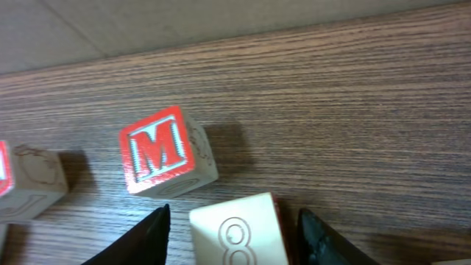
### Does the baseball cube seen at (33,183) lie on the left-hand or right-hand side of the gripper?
Left

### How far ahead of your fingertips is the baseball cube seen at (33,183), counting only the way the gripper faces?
2.5 cm

